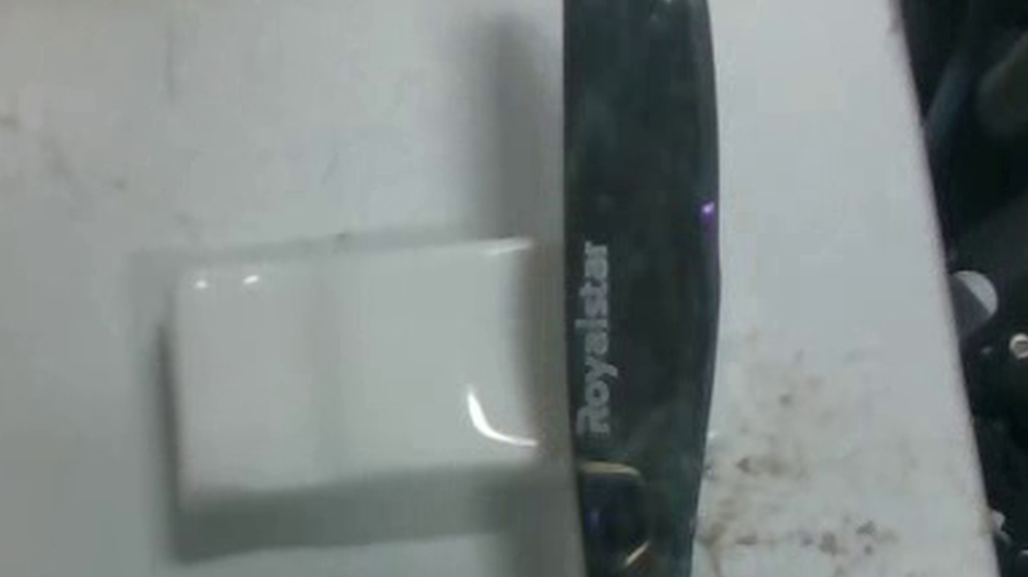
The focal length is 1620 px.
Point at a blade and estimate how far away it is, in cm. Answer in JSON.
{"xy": [642, 87], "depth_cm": 17.1}
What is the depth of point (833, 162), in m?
0.230
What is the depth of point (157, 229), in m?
0.227
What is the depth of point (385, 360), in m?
0.211
